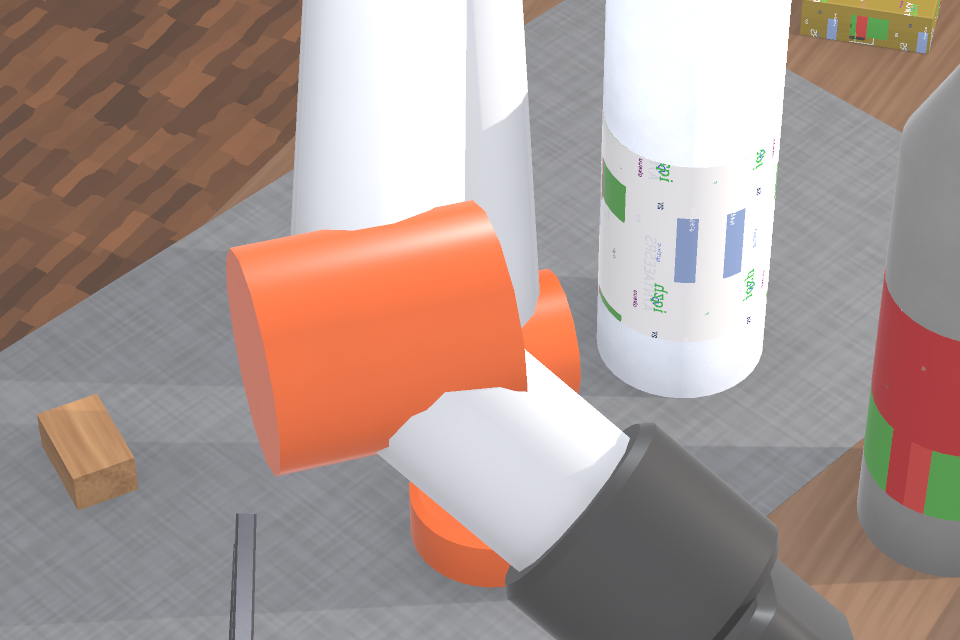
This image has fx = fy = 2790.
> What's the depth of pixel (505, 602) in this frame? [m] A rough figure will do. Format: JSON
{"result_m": 1.3}
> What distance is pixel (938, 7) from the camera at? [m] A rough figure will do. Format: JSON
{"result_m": 1.7}
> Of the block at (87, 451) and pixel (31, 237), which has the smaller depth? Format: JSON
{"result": "block at (87, 451)"}
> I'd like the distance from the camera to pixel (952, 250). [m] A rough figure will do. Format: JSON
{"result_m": 1.2}
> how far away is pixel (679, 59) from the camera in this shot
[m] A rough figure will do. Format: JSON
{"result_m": 1.3}
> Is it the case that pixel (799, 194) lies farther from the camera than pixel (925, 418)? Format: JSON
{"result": true}
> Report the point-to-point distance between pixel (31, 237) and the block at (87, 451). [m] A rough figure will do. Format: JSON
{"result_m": 1.3}
